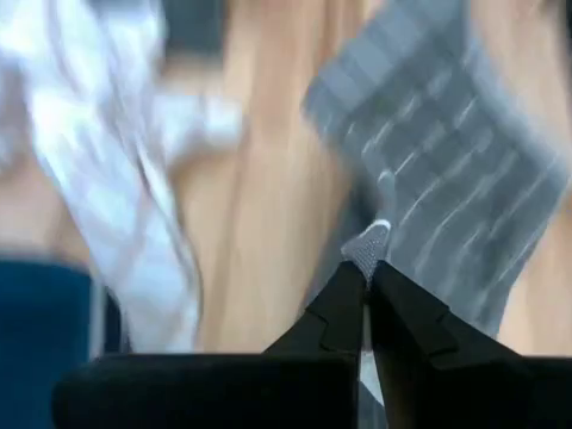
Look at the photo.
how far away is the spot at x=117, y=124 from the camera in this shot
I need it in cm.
41.5 centimetres.
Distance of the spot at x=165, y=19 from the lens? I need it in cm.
47.2 centimetres.
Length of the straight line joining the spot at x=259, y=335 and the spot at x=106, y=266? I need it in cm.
15.4 centimetres.
